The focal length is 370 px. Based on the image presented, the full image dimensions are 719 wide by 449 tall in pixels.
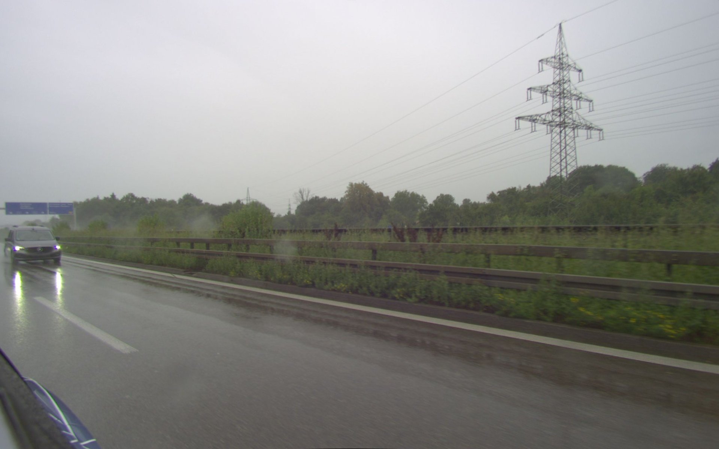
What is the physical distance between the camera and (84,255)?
22.9 meters

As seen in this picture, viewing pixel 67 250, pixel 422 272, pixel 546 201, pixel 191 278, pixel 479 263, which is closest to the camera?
pixel 479 263

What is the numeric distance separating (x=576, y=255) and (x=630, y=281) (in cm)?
78

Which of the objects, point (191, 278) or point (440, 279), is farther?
point (191, 278)

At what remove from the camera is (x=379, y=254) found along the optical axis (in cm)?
865

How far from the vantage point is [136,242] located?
17.9 m

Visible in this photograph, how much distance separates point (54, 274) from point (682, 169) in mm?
69028

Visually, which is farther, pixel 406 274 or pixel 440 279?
pixel 406 274

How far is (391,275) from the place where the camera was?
25.9 ft

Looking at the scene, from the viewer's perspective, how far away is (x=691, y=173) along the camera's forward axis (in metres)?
51.3

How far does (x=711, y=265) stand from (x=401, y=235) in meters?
5.45

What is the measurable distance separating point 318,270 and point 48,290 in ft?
23.1

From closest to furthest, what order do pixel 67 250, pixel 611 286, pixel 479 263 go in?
pixel 611 286, pixel 479 263, pixel 67 250

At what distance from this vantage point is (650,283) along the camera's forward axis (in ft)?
16.5

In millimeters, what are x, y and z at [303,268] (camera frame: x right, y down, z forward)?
(-1324, 1147, 9736)

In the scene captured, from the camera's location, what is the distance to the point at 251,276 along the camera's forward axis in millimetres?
11100

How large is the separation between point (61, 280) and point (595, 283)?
13993 mm

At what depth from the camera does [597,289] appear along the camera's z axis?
546 centimetres

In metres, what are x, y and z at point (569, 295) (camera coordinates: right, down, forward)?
(3.26, 1.06, 5.67)

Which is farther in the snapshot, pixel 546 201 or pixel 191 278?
pixel 546 201

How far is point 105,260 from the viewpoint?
62.5 ft

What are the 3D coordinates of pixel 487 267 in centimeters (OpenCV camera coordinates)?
(240, 77, 670)

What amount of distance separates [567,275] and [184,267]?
12.3m
